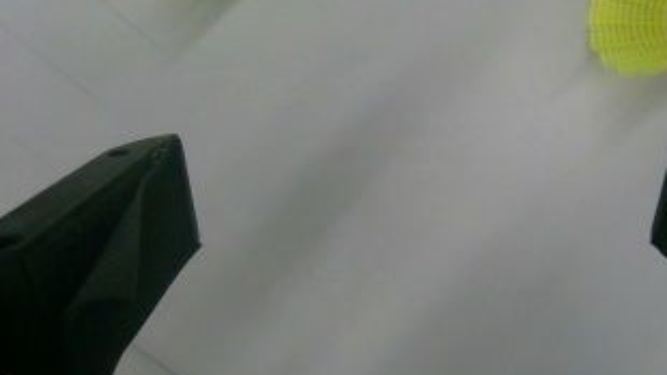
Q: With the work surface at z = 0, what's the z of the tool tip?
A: 3.5 inches
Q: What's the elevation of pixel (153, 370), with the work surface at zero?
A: 0.0 inches
